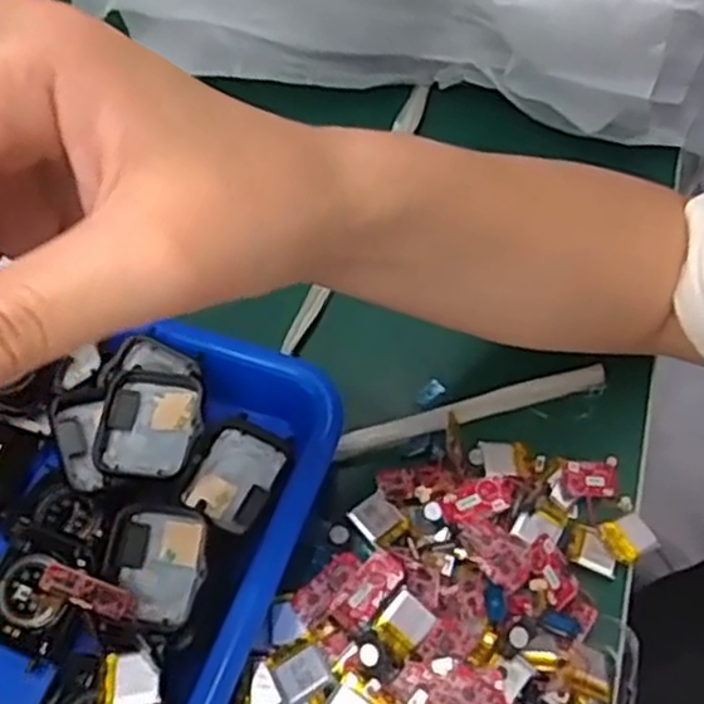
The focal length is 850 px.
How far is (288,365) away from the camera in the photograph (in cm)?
35.2

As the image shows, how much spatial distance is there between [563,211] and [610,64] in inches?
5.13

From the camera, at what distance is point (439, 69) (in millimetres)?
461

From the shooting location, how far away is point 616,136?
1.481 ft

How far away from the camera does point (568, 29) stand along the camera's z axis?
1.249 feet

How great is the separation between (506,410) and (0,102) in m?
0.265

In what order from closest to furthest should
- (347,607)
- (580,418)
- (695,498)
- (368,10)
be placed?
(347,607) → (580,418) → (368,10) → (695,498)

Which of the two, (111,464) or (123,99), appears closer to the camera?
(123,99)

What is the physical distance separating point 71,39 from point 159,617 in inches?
8.06

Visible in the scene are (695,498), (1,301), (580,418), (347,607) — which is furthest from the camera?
(695,498)

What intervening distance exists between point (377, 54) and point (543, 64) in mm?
98

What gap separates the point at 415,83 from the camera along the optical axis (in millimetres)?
476

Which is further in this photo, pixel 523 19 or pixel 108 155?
pixel 523 19

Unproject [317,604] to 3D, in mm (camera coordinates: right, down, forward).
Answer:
(-12, 91, 314)

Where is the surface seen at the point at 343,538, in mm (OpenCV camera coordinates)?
(-3, 73, 337)

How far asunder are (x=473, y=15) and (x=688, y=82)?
11.6cm

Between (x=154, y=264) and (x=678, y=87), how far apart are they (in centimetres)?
35.2

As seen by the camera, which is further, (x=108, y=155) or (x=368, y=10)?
(x=368, y=10)

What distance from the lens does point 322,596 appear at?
1.032 feet

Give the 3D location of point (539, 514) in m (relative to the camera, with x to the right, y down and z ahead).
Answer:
(0.077, 0.066, 0.342)

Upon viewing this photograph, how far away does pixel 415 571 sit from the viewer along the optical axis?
1.033 feet

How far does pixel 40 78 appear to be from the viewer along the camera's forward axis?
6.37 inches

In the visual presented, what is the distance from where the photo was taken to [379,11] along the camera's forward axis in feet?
1.406
